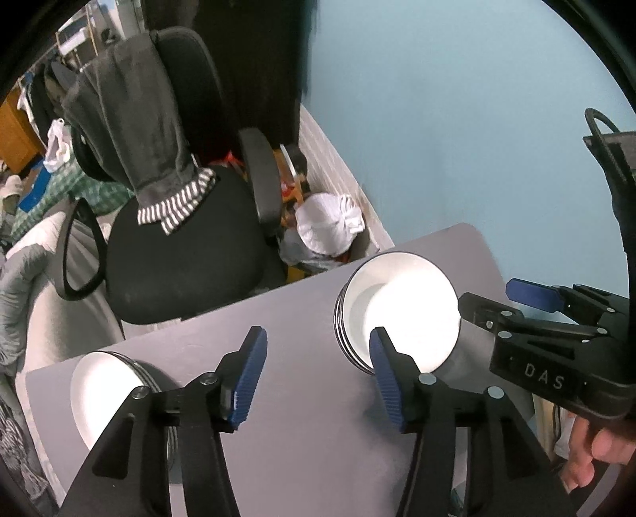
Q1. Does the white tied bag located at 330,228 lie farther from the camera than the light blue wall located at 457,119? Reply YES or NO.
A1. YES

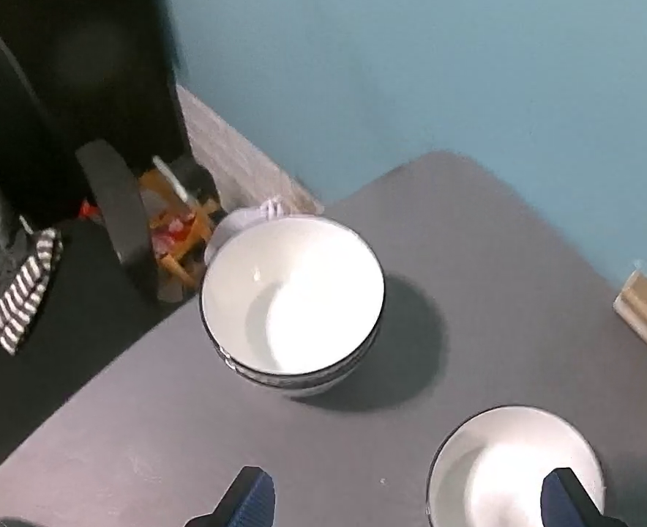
Q2. Does the single small white bowl located at 507,505 lie farther from the camera than the black office chair located at 96,306? Reply YES or NO.
A2. NO

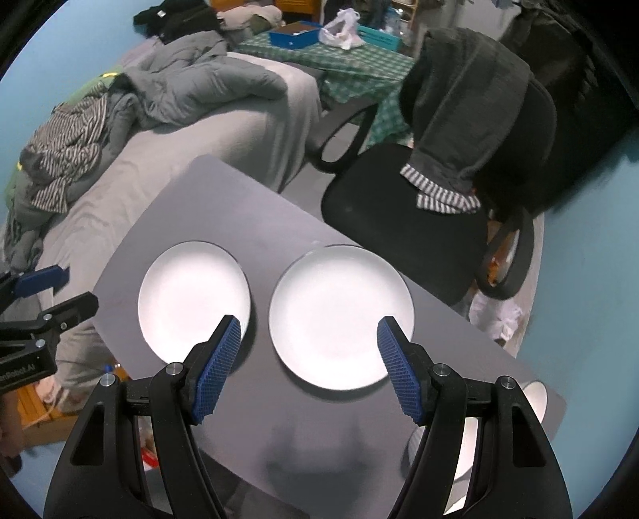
Q3. Does the black office chair located at 403,216 lie farther from the camera than the spot at pixel 288,148? Reply YES or NO.
A3. NO

